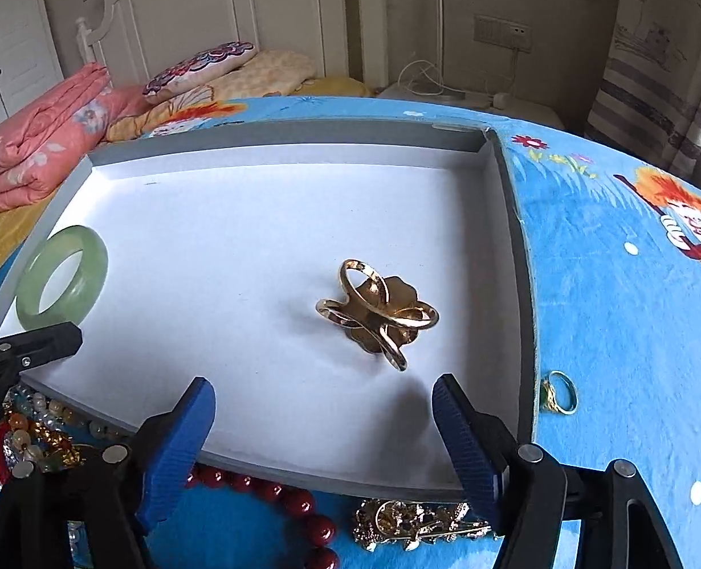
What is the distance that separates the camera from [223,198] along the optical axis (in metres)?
0.195

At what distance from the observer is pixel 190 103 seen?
2.498 ft

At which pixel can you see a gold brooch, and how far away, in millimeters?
(410, 526), 100 millimeters

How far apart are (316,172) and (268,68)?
888 millimetres

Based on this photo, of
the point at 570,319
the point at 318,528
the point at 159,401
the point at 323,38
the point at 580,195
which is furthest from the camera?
the point at 323,38

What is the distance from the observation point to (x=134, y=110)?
0.911 meters

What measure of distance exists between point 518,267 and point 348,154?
4.61 inches

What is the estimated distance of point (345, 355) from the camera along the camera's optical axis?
5.43 inches

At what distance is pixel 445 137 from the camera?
0.601 feet

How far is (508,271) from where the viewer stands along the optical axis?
0.477 feet

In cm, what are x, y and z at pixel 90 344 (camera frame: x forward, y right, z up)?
(14.7, -13.7, -3.1)

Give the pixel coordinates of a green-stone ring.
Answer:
(561, 392)

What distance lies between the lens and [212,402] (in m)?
0.104

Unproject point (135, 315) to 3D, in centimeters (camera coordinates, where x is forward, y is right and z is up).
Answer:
(15.5, -10.9, -1.5)

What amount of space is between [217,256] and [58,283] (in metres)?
0.122

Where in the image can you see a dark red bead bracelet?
[302,535]

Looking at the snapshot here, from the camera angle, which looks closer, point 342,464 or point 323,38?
point 342,464

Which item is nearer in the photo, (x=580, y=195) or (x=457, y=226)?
(x=457, y=226)

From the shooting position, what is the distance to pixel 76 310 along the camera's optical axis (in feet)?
0.498

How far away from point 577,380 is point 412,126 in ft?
0.515
